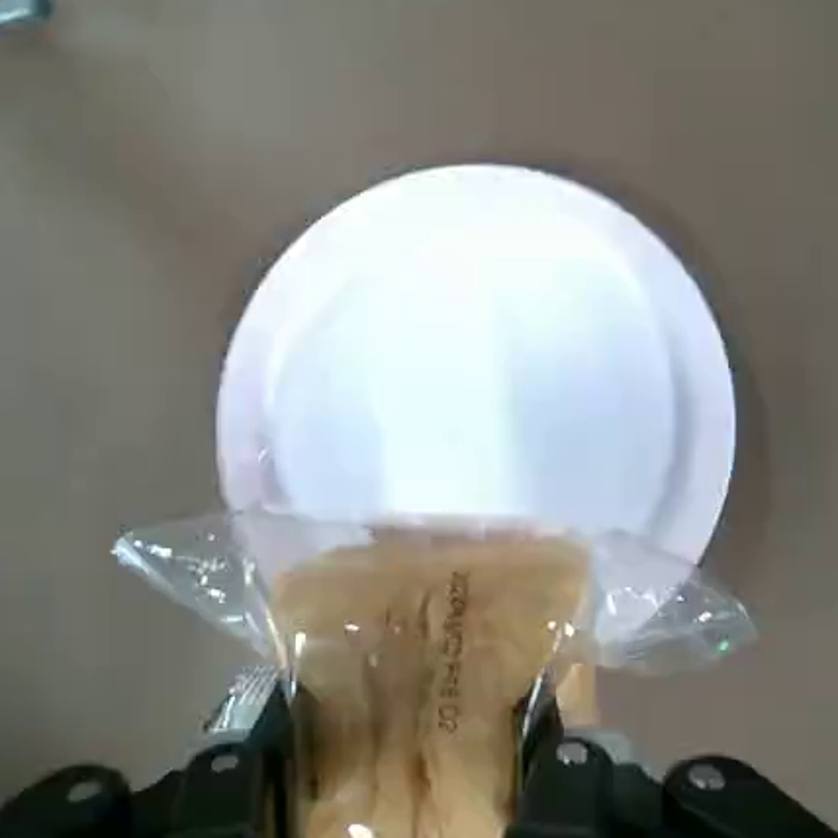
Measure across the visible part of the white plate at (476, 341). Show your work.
Physical size ≈ 17.9 cm
Edge pixels: (241, 322), (729, 378)
Size in pixels = √((729 − 241)² + (378 − 322)²) = 491 px
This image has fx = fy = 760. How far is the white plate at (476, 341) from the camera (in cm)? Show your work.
Depth = focal length × physical size / size in pixels = 760 × 17.9 / 491 = 27.7 cm
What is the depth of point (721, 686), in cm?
26.5
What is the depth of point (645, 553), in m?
0.250
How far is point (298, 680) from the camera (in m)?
0.134
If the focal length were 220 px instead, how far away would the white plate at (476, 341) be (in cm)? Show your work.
Depth = focal length × physical size / size in pixels = 220 × 17.9 / 491 = 8.0 cm
